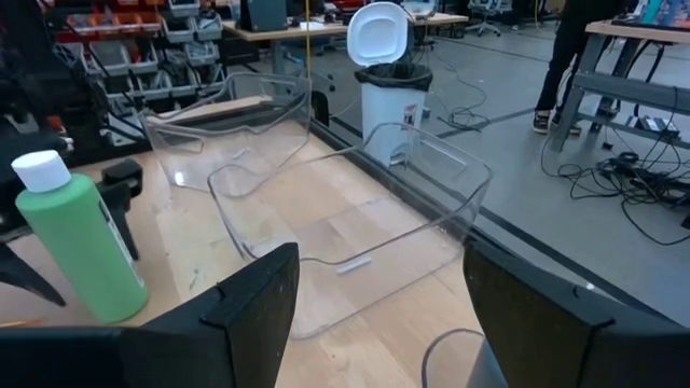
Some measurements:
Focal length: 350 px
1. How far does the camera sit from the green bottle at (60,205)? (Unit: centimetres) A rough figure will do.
25 centimetres
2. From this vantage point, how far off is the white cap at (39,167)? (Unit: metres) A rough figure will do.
0.24 metres
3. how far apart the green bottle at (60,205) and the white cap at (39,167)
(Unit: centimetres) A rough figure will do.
3 centimetres
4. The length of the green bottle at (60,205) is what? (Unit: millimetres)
163 millimetres
